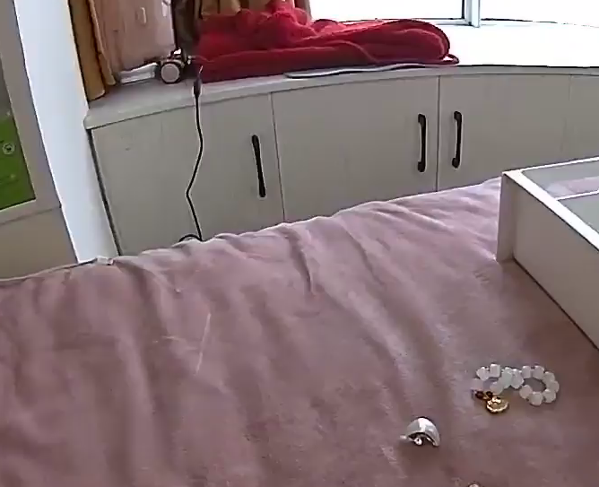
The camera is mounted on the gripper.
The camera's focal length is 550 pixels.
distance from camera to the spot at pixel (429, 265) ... 542 mm
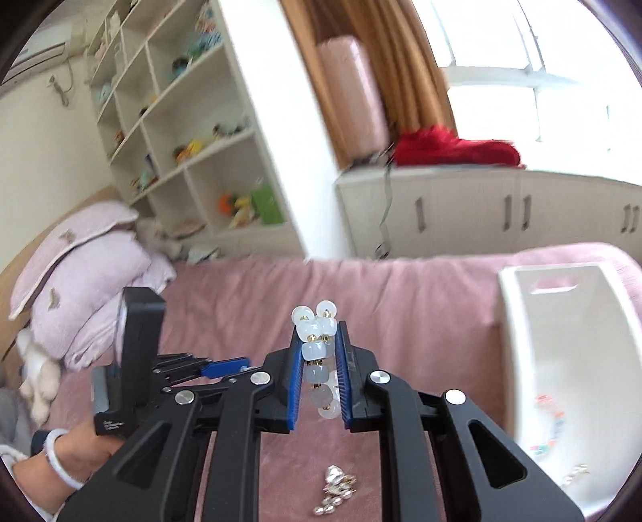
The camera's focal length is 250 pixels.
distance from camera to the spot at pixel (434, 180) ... 770 mm
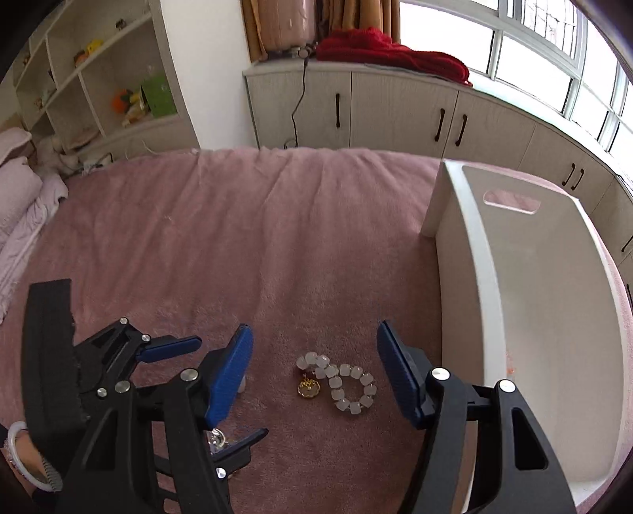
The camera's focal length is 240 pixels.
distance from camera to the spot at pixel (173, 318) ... 223 mm
